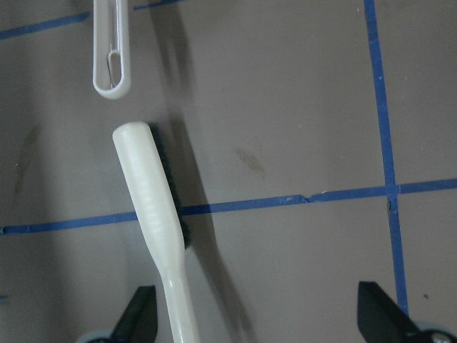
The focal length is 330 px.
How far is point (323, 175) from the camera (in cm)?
34.0
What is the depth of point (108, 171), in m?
0.377
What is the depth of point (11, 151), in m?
0.396
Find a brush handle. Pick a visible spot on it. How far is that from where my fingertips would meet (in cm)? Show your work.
Where the fingertips would meet: at (254, 291), depth ≈ 16.0 cm
Brush handle: at (141, 166), depth ≈ 32.3 cm
Forward = object depth - fingertip depth = 32.3 - 16.0 = 16.3 cm
Right of the fingertips ≈ -9.8 cm
Down from the fingertips ≈ -6.3 cm
Total distance = √(forward² + right² + down²) = √(16.3² + (-9.8)² + (-6.3)²) = 20.0 cm
